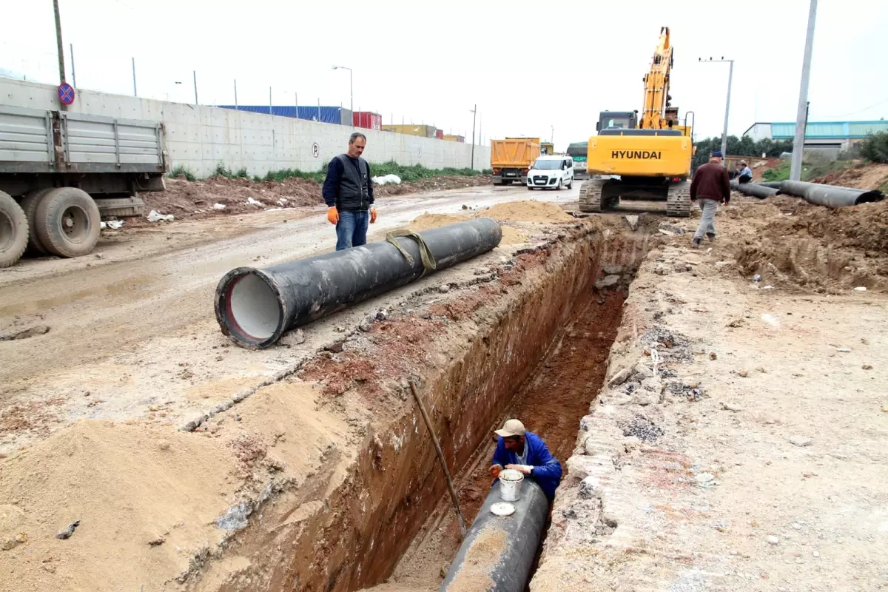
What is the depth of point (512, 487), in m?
4.395
